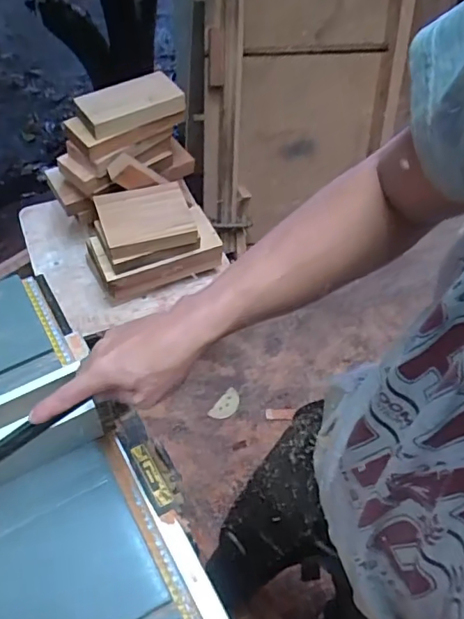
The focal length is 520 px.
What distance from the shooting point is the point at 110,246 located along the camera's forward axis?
117.4 cm

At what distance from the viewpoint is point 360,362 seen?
1.847 metres

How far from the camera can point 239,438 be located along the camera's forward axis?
161.0 cm

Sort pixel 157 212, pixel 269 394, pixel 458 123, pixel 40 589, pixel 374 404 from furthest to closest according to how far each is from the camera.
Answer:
pixel 269 394
pixel 157 212
pixel 40 589
pixel 374 404
pixel 458 123

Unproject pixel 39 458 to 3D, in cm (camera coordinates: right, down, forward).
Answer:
(-23.3, 18.0, 59.4)

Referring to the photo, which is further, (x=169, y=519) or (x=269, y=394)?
(x=269, y=394)

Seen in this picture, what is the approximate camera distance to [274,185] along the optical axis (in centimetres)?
196.1

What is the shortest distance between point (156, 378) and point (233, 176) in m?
1.543

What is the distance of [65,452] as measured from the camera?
1.973 feet

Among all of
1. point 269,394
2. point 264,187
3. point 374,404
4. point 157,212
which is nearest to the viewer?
point 374,404

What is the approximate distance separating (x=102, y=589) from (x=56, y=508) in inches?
3.90

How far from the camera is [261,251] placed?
46.5cm

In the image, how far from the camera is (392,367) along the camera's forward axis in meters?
0.353

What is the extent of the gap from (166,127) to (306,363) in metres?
0.907

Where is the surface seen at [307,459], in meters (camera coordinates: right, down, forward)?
(0.089, 0.186, 0.651)

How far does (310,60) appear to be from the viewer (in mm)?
1880

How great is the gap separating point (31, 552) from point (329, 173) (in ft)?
5.880

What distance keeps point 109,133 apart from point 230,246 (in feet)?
2.710

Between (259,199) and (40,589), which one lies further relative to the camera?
(259,199)

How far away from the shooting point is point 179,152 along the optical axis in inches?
56.43

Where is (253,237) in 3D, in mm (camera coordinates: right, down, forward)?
(71, -279, 2090)

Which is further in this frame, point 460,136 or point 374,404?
point 374,404

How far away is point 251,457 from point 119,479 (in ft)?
3.384
